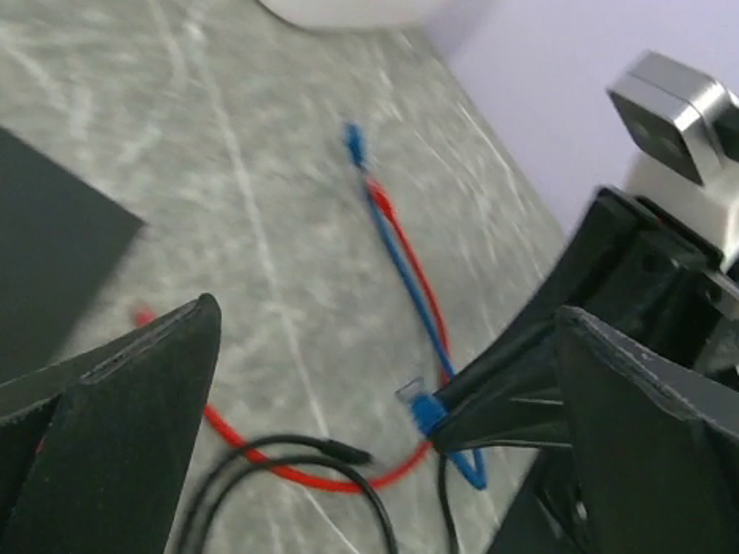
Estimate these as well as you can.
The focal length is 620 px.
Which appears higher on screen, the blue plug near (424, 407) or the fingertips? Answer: The fingertips
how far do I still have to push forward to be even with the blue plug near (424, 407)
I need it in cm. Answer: 2.8 cm
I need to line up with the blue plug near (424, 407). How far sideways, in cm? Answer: Right by 1.2 cm
